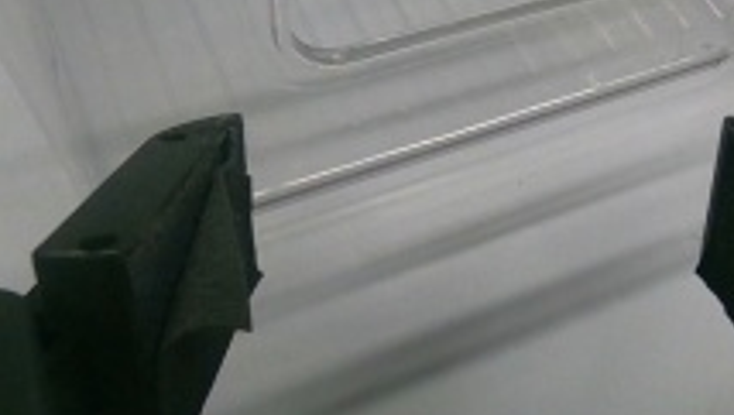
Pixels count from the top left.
the surface at <708, 114> range from camera (m): 0.163
greater camera distance (the surface at <351, 303>, the surface at <406, 22>): surface at <406, 22>
distance from camera to the surface at <296, 97> (m): 0.159
camera range to the surface at <289, 341> (m): 0.134
